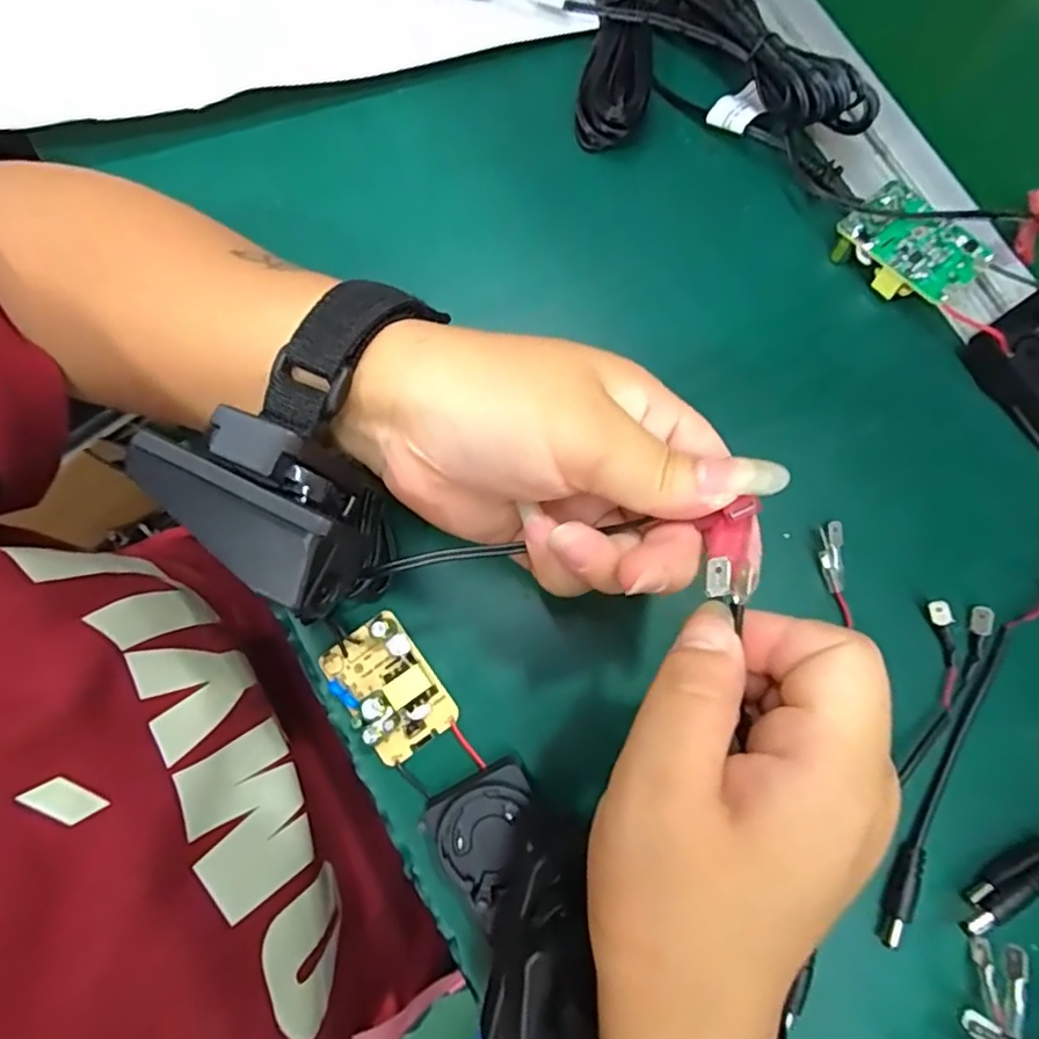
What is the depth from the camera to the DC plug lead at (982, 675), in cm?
24.2
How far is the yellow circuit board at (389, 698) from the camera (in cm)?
25.5
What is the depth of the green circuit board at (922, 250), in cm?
26.5
